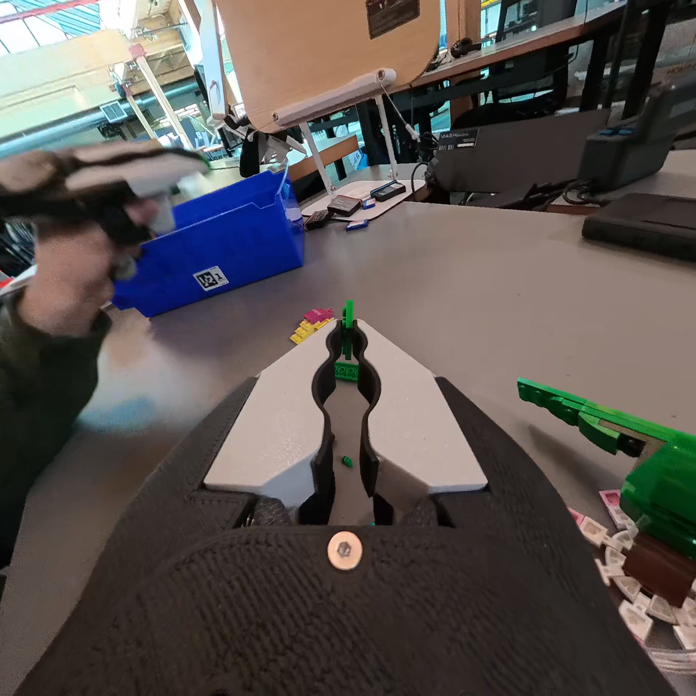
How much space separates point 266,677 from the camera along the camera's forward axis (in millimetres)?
38

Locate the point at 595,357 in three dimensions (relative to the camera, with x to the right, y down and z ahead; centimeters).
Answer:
(16.3, 0.6, 19.3)

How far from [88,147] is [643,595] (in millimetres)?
449

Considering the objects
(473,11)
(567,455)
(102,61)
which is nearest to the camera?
(567,455)

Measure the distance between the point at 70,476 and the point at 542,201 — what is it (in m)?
0.596

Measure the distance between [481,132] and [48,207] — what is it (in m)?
0.558

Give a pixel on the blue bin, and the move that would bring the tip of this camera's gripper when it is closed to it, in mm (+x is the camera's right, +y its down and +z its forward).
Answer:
(226, 248), offset (-164, -120, 241)

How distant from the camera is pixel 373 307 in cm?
30.6

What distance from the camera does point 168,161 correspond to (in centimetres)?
23.8

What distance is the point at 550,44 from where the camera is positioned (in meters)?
1.125

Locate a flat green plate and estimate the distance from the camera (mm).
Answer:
(346,372), 244 mm

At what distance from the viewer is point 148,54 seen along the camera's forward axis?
4728 mm

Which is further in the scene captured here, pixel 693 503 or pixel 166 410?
pixel 166 410

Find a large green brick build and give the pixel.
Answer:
[617, 452]

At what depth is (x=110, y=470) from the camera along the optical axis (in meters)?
0.247

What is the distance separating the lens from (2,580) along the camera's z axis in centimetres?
21.3

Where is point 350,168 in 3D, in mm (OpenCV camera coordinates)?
(16, -1029, 1672)

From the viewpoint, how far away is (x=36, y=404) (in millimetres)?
260

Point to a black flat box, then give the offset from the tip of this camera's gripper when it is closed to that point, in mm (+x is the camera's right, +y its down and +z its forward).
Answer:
(640, 226), offset (241, -87, 88)

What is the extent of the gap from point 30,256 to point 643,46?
18.404 ft

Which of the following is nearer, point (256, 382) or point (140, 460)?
point (256, 382)
